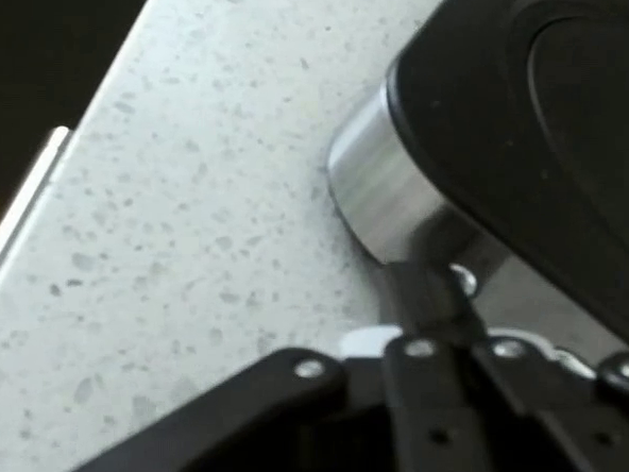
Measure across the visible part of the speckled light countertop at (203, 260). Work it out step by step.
Actual size ≈ 7.2 cm
Endpoints: (47, 167), (337, 341)
Apparent size = √((337 − 47)² + (341 − 167)²) = 338 px
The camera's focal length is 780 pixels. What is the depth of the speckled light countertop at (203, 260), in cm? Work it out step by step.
Depth = focal length × actual size / apparent size = 780 × 7.2 / 338 = 16.6 cm
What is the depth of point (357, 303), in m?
0.180
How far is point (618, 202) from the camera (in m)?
0.192
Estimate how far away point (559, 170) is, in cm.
18.7
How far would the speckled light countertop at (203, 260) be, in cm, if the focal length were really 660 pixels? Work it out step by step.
Depth = focal length × actual size / apparent size = 660 × 7.2 / 338 = 14.1 cm
